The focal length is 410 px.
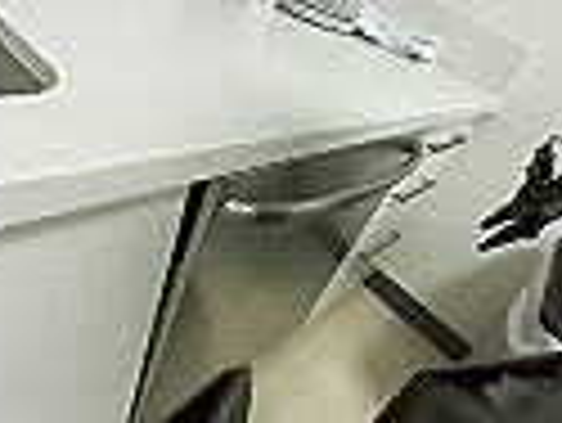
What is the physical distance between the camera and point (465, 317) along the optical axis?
147.1 centimetres

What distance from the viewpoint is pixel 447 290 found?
148.7cm

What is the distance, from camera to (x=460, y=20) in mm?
1217

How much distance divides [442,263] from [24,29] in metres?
1.40

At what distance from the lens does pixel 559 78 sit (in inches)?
43.35

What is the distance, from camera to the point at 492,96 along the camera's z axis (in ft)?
3.93

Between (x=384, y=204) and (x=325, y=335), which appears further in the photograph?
(x=325, y=335)

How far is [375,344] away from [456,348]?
0.32 metres

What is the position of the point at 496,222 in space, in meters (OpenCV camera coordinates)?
(0.360, 0.019, 0.655)

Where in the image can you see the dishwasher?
[272,281]

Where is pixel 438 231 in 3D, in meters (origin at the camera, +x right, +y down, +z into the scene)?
(0.575, 0.074, 1.451)

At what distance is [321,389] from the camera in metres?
1.29

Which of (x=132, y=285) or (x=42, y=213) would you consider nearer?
(x=42, y=213)

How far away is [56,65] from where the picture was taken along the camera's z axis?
394 mm

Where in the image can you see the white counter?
(213, 101)

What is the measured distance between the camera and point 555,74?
1105 mm

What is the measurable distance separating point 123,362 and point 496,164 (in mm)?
1190

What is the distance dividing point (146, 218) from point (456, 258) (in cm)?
128.0

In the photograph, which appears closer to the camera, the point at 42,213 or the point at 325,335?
the point at 42,213
